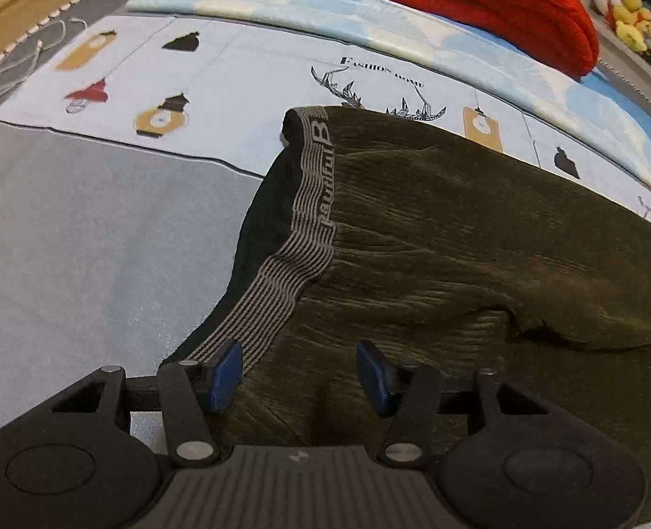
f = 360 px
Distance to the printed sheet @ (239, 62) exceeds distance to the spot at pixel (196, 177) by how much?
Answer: I'd say 10.1 centimeters.
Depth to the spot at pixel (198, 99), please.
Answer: It's about 36.8 centimeters away.
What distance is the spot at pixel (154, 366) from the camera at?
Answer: It's 23.1 centimeters away.
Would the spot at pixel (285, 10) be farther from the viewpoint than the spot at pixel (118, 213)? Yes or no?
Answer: Yes
